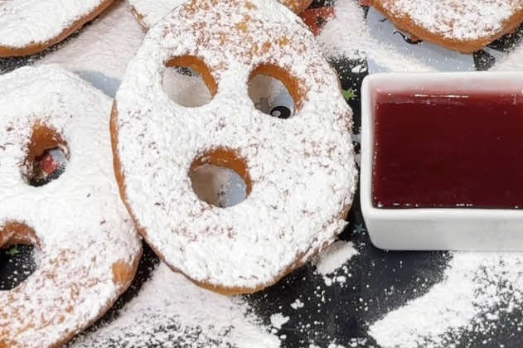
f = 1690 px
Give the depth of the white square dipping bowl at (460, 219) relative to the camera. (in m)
Approximately 0.655 metres.
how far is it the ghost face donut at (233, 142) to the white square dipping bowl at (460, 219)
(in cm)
Approximately 9.4 centimetres.
